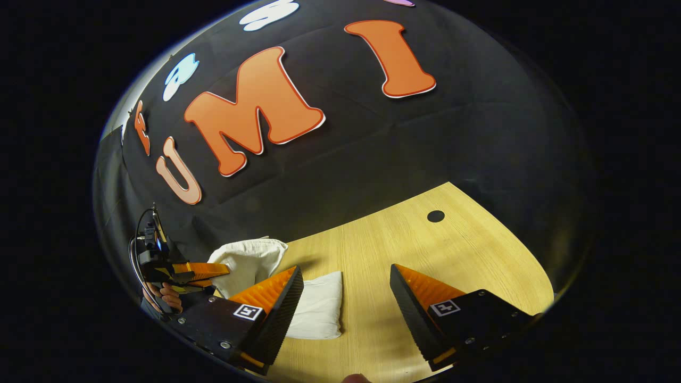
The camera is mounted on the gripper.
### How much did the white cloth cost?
I can't tell the cloth's price from the photo.

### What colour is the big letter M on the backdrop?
Orange

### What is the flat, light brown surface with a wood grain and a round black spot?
A wooden table

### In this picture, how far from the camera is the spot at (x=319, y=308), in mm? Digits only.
320

